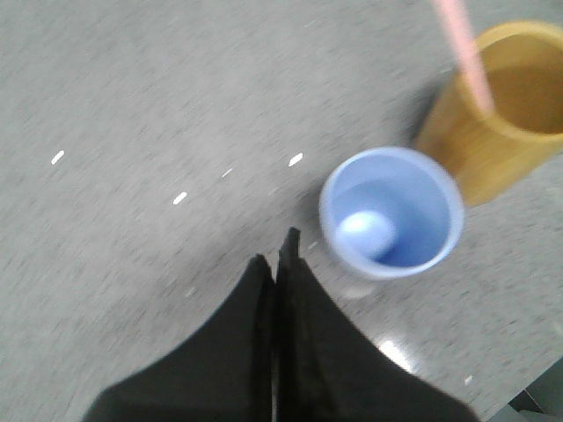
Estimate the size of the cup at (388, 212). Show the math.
True size ≈ 8.3 cm
Endpoints: (321, 226), (461, 198)
Apparent size = √((461 − 321)² + (226 − 198)²) = 143 px
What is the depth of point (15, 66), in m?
0.425
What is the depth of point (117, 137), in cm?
39.6
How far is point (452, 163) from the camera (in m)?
0.312
